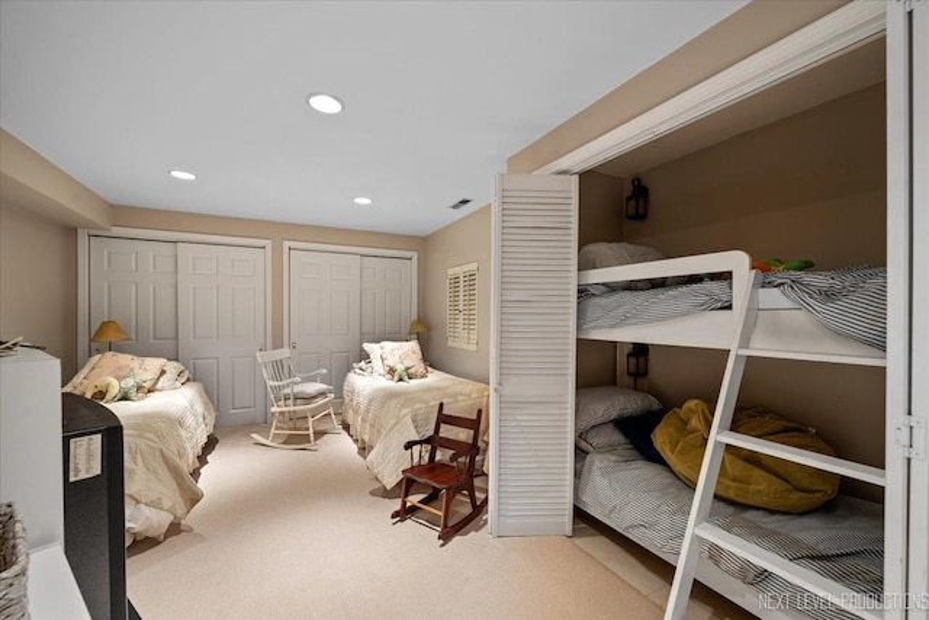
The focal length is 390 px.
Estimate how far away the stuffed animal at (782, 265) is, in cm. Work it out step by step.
Opposite edges: (751, 266), (814, 264)
Actual size ≈ 26.8 cm
Size in pixels = √((814 − 751)² + (266 − 264)²) = 63 px
Depth = focal length × actual size ÷ size in pixels = 390 × 26.8 ÷ 63 = 165.9 cm
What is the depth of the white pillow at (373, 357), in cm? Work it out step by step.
Opposite edges: (370, 342), (377, 375)
Actual size ≈ 37.1 cm
Size in pixels = √((377 − 370)² + (375 − 342)²) = 34 px
Depth = focal length × actual size ÷ size in pixels = 390 × 37.1 ÷ 34 = 425.6 cm
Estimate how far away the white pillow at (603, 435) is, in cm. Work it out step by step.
Opposite edges: (576, 444), (626, 438)
Actual size ≈ 32.0 cm
Size in pixels = √((626 − 576)² + (444 − 438)²) = 50 px
Depth = focal length × actual size ÷ size in pixels = 390 × 32.0 ÷ 50 = 249.6 cm
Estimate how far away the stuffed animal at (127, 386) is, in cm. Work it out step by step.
Opposite edges: (132, 372), (131, 401)
Actual size ≈ 22.7 cm
Size in pixels = √((132 − 131)² + (401 − 372)²) = 29 px
Depth = focal length × actual size ÷ size in pixels = 390 × 22.7 ÷ 29 = 305.3 cm
